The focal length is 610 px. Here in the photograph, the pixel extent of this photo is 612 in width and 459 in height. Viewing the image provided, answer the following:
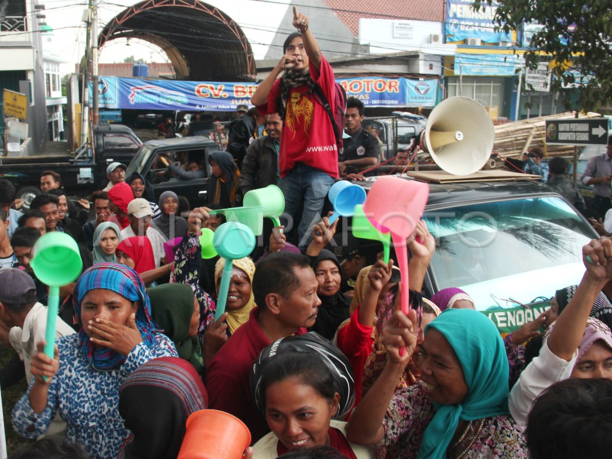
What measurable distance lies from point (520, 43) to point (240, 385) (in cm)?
725

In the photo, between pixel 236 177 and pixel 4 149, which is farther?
pixel 4 149

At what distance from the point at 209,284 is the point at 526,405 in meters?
2.49

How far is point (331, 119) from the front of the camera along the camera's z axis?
14.8ft

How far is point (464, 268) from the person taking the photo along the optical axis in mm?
3721

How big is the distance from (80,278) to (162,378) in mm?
684

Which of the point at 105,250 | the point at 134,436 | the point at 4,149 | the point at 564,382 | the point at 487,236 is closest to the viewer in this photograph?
the point at 564,382

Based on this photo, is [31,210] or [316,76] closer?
[316,76]

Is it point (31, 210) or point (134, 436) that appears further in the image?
point (31, 210)

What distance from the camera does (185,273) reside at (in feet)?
11.1

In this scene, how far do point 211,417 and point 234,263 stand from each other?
5.91 feet

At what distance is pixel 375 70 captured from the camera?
24993 millimetres

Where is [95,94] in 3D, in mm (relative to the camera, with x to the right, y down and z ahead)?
(-5937, -3810, 17051)

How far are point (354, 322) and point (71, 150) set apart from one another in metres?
19.5

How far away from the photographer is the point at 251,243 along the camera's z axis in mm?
2803

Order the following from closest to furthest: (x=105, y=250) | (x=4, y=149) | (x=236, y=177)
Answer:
(x=105, y=250), (x=236, y=177), (x=4, y=149)

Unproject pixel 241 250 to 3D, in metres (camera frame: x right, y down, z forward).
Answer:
(-0.30, 0.10, 2.79)

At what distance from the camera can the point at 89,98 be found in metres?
19.0

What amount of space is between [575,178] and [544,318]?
7.29m

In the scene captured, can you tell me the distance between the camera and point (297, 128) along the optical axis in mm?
4539

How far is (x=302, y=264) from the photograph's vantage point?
270 centimetres

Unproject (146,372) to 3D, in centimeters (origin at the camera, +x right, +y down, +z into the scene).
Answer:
(-53, 48, 202)

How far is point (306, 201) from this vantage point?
15.2 ft
